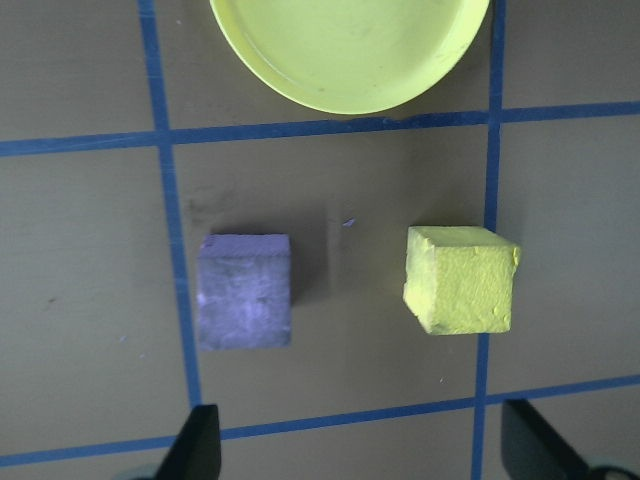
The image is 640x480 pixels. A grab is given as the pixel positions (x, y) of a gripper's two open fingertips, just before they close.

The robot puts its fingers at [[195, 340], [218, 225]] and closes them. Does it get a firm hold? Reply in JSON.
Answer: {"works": true}

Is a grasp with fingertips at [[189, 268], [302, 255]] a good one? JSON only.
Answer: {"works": true}

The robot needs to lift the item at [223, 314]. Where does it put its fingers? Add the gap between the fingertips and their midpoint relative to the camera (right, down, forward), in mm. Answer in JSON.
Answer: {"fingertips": [[187, 288], [304, 284]], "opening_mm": 79, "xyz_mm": [-53, 32, 318]}

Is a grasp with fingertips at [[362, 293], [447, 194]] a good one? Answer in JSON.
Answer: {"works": false, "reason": "slips"}

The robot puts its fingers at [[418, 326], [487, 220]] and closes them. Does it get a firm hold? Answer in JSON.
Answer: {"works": true}

